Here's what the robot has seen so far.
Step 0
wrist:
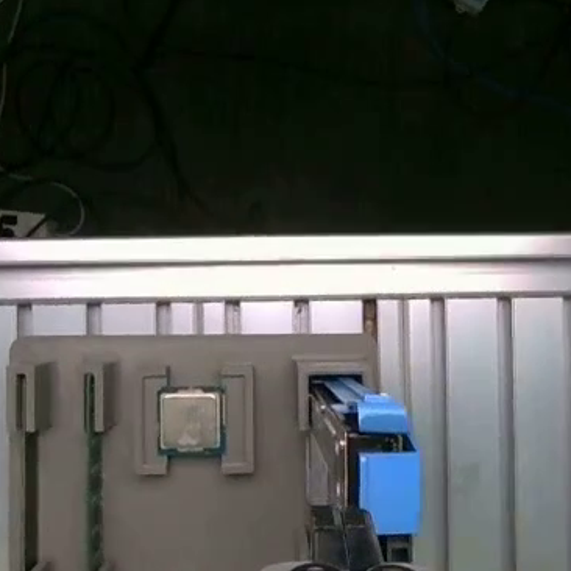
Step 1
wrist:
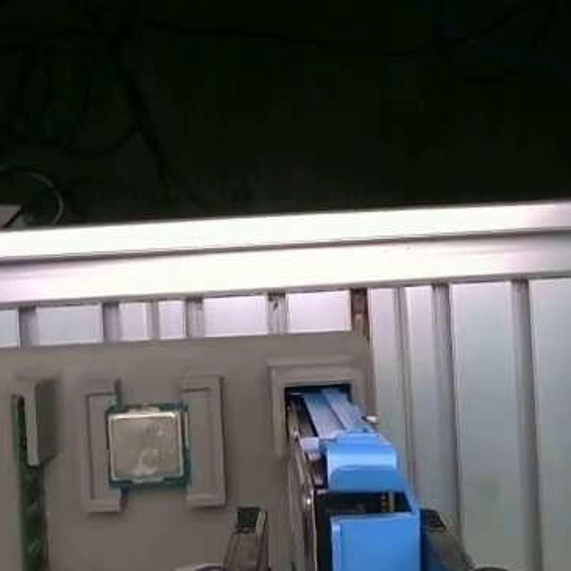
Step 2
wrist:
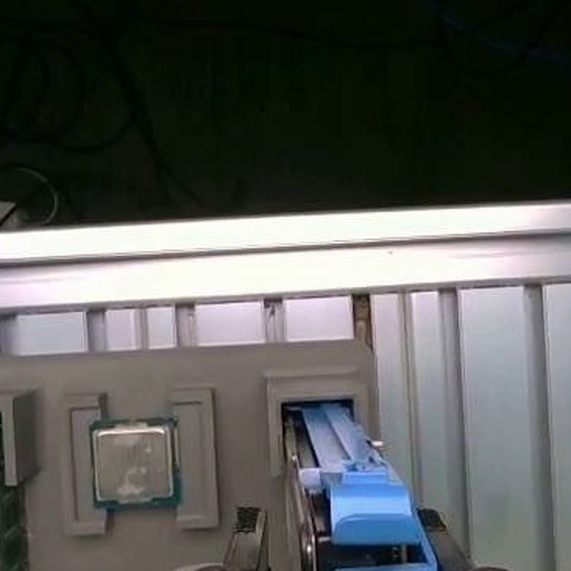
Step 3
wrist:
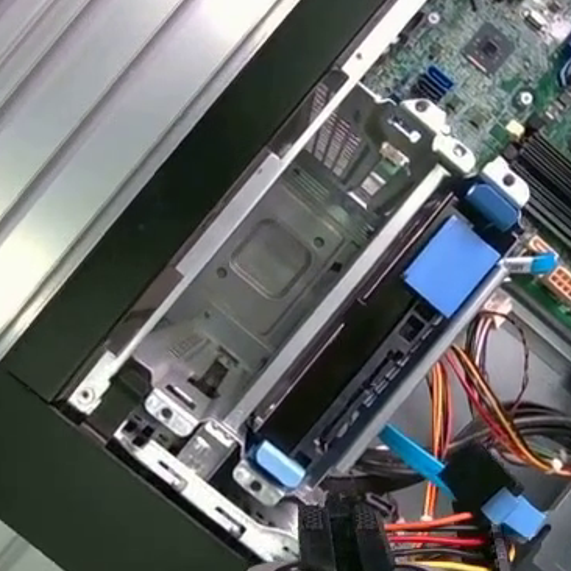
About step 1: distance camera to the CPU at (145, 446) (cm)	27.5
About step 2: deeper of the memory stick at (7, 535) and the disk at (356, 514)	memory stick
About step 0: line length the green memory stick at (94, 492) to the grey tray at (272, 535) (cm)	10.0
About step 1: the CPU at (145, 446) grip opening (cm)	3.5
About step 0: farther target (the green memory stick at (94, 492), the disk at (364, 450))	green memory stick
